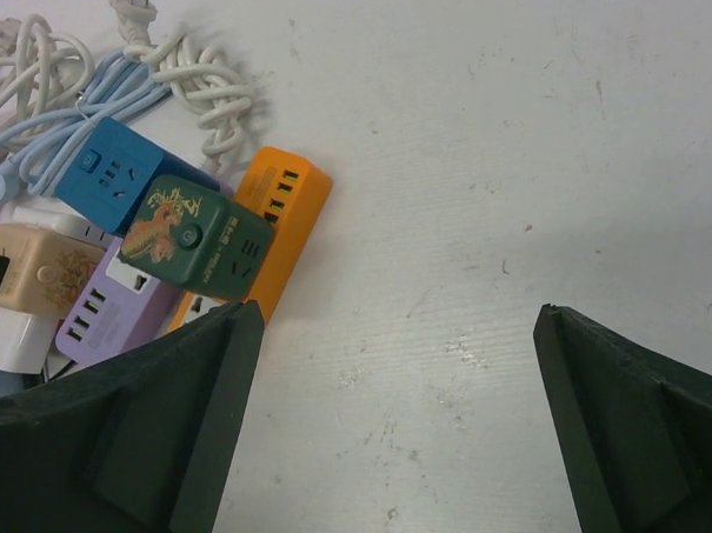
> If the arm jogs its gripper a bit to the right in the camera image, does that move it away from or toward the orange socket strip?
away from
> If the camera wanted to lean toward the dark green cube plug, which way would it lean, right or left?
left
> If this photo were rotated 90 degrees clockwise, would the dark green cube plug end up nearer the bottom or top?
top
